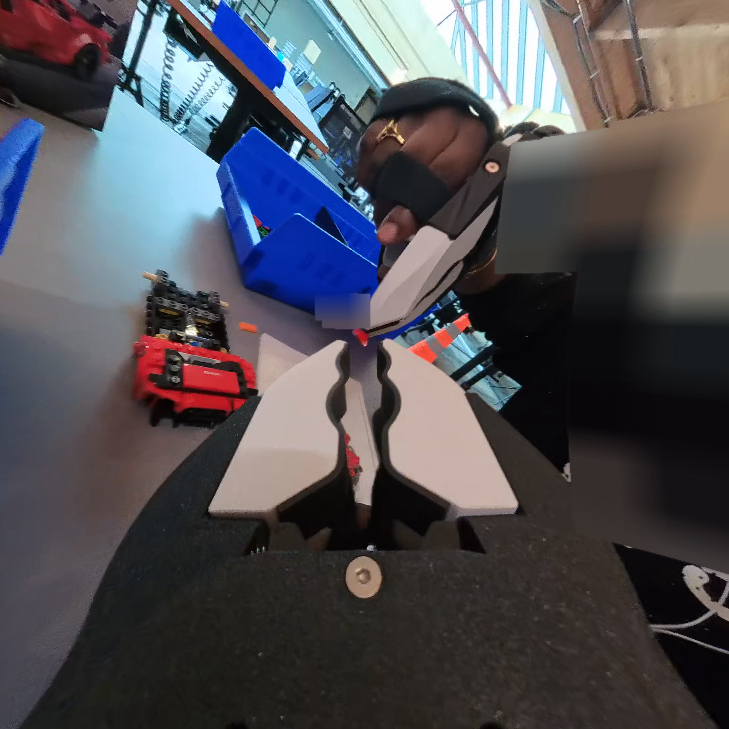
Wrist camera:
- In terms of distance to the camera, which is greater: the blue bin at (x=300, y=252) or pixel (x=34, y=688)?
- The blue bin at (x=300, y=252) is the farther one.
- Estimate the camera's range to pixel (x=147, y=88).
- 217.7 cm from the camera.
- Work out how far pixel (x=345, y=173) is from the camera's viewpoint.
- Pixel (x=345, y=173) sits about 229.4 cm away.
- How much distance lies between pixel (x=172, y=272) and the blue bin at (x=300, y=252), point to point?
- My estimate is 11.7 cm.
- Estimate how far pixel (x=147, y=88) lies from pixel (x=345, y=173) in the physical scene.
- Close to 150.2 cm.
- For this image, determine the depth of pixel (x=215, y=423).
- That's 19.9 cm.
- Is pixel (x=488, y=41) nearer than 280 cm to the camera or not? Reply YES or NO.
- NO
